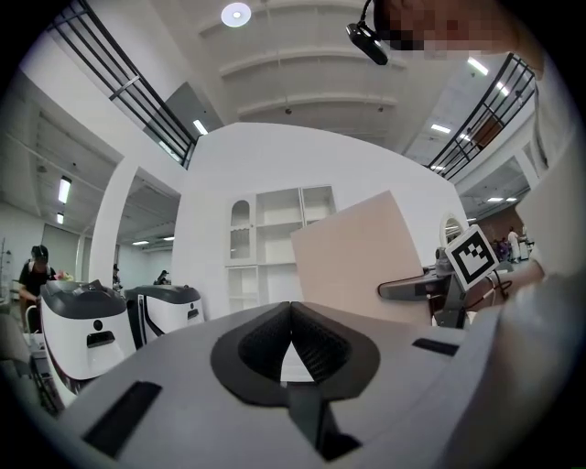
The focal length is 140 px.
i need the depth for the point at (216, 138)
1.82 m

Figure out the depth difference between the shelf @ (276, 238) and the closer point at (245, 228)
0.21 m

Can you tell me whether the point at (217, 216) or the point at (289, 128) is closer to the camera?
the point at (217, 216)

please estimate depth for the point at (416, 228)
1.15 m

